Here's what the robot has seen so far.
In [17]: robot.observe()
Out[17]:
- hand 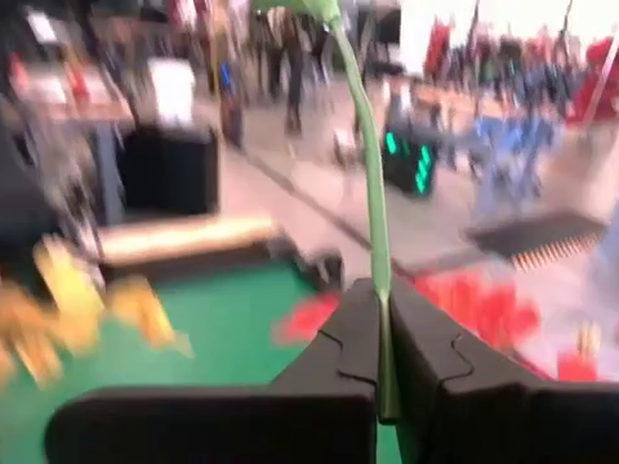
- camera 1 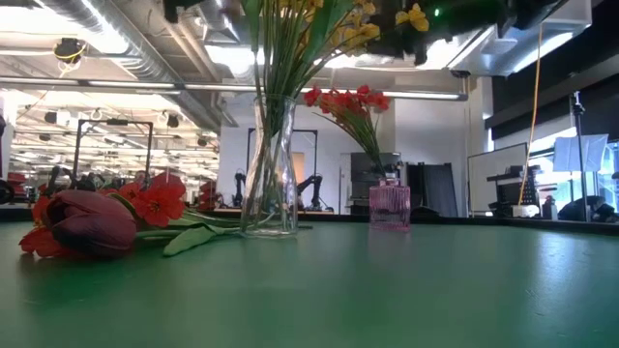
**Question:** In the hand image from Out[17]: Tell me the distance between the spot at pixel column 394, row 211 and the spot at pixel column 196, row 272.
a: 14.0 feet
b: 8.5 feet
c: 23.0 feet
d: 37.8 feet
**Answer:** b

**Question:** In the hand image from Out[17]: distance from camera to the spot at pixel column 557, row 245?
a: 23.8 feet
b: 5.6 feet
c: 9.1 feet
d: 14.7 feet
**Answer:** c

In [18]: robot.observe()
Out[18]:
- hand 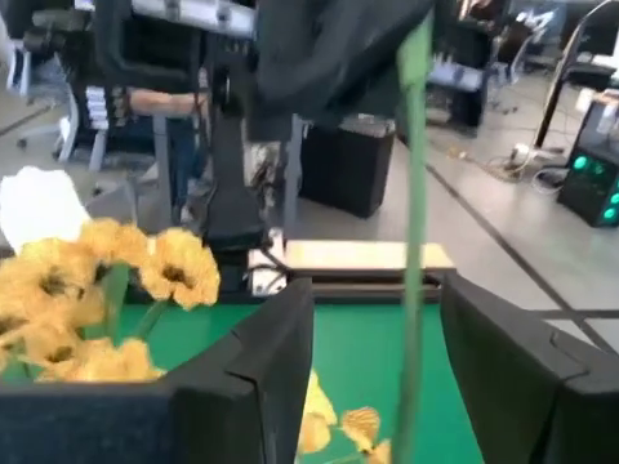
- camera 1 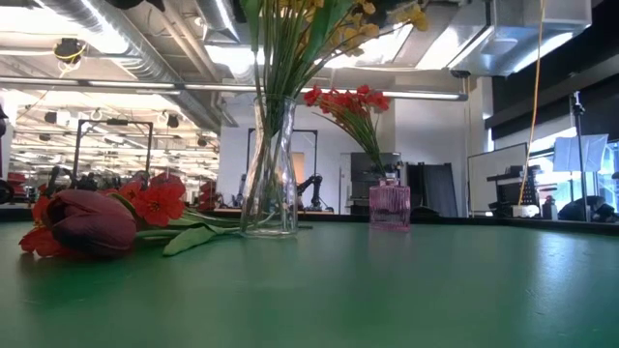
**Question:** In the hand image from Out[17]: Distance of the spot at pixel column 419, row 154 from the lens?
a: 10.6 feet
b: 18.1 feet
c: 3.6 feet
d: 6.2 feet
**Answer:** a

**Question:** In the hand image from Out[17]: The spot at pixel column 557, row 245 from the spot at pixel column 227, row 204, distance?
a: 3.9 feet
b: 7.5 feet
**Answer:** b

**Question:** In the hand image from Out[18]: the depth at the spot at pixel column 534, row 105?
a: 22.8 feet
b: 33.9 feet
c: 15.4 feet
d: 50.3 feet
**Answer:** c

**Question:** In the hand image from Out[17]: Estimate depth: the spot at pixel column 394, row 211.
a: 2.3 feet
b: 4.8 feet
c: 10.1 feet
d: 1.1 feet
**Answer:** c

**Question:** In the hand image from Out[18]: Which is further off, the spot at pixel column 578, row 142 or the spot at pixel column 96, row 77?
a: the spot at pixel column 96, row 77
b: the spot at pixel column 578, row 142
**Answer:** b

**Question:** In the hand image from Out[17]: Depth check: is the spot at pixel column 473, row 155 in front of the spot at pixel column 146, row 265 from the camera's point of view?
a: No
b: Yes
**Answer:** a

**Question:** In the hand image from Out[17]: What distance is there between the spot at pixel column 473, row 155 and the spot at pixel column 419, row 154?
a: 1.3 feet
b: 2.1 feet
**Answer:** a

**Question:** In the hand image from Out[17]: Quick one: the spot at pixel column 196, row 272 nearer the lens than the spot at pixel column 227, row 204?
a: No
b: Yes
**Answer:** b

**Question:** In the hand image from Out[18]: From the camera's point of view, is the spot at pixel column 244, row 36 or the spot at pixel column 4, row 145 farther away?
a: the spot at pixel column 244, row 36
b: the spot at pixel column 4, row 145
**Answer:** b

